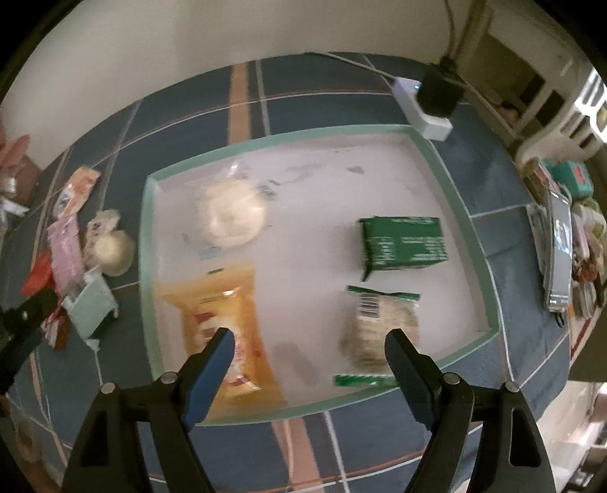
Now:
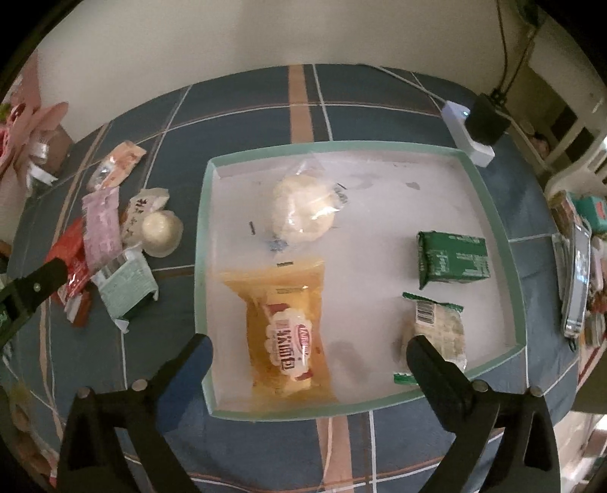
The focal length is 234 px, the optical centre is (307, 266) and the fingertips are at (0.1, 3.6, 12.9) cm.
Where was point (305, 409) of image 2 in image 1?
[258, 413]
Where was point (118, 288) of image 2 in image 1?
[84, 311]
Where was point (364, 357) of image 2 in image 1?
[311, 357]
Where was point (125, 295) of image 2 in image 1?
[91, 316]
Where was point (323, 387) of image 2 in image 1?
[268, 391]
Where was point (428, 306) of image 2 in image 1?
[373, 299]
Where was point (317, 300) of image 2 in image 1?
[250, 305]
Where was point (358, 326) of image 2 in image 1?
[301, 325]
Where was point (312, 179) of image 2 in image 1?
[235, 181]
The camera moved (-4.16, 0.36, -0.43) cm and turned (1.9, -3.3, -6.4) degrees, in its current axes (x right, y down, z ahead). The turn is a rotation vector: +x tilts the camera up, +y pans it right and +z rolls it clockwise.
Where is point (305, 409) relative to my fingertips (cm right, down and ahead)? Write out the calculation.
In image 1: (258, 413)
Lens distortion: too large to triangulate
Depth by eye ≈ 14.7 cm
Right of the camera ≈ -0.1 cm
Down from the camera ≈ 10.4 cm
From the fingertips = (right, down, depth) - fingertips = (-0.1, 10.4, 14.7) - (0.1, 3.6, 12.9) = (-0.2, 6.8, 1.8) cm
Would the fingertips close on that exact spot? no
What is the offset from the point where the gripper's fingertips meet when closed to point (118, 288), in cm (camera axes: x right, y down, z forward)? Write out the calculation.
In image 1: (84, 311)
Lens distortion: too large to triangulate
Depth by eye ≈ 16.0 cm
Right of the camera ≈ -17.1 cm
Down from the camera ≈ 2.1 cm
From the fingertips = (right, down, depth) - fingertips = (-17.1, 2.1, 16.0) - (0.1, 3.6, 12.9) = (-17.2, -1.5, 3.1) cm
Would the fingertips close on that exact spot? no
